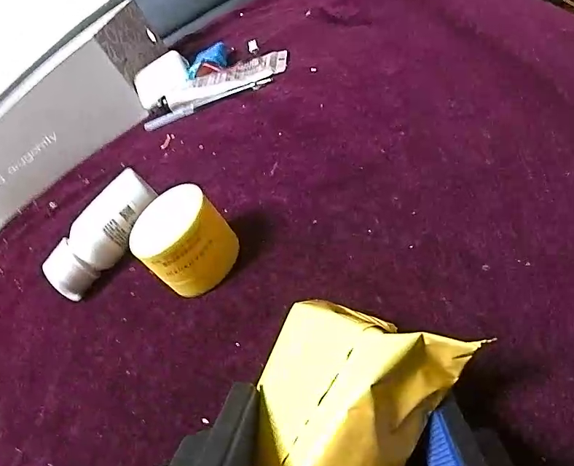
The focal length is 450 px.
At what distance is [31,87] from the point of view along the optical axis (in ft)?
1.148

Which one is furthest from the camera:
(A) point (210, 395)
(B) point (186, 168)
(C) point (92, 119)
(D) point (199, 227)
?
(C) point (92, 119)

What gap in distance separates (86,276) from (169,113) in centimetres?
18.2

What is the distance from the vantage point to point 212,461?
0.077 m

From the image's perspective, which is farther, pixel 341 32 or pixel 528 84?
pixel 341 32

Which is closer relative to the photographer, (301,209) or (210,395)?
(210,395)

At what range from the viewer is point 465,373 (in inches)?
4.60

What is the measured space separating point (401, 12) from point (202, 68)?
0.165m

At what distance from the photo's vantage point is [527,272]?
0.415 ft

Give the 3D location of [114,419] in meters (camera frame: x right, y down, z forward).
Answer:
(-0.076, 0.077, 0.172)

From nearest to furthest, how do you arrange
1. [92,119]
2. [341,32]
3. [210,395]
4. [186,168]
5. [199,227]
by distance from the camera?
[210,395] → [199,227] → [186,168] → [341,32] → [92,119]

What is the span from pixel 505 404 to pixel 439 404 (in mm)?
31

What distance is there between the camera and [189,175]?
0.912 feet

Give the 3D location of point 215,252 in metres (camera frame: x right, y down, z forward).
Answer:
(-0.030, 0.008, 0.188)

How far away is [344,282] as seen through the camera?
6.36 inches

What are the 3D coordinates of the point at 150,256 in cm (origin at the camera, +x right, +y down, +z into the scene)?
(-5.6, 0.9, 17.9)

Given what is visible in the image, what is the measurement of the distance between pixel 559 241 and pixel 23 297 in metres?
0.339

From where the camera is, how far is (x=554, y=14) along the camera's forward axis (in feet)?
0.686

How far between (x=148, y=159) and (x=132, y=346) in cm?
17.5

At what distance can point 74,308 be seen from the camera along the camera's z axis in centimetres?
24.6

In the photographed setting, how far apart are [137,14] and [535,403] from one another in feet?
1.710

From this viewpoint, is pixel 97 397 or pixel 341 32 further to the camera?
pixel 341 32

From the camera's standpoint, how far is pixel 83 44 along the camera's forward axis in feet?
1.107
